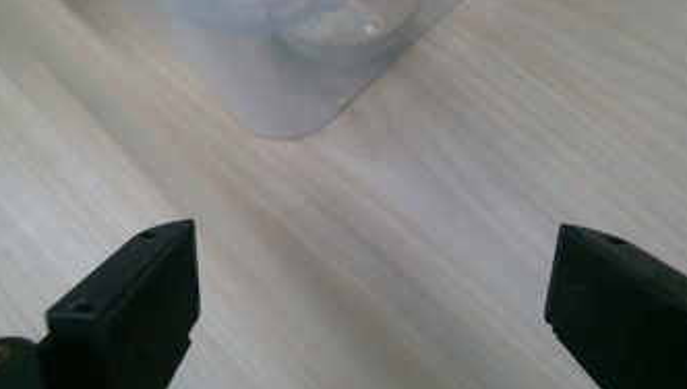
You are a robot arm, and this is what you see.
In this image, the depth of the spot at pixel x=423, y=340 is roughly 18.4 cm.
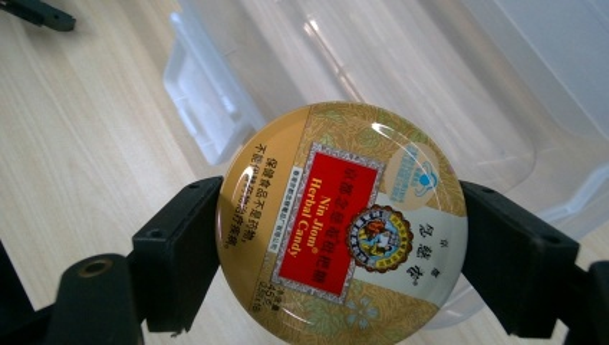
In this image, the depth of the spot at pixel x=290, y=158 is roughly 7.5 cm.
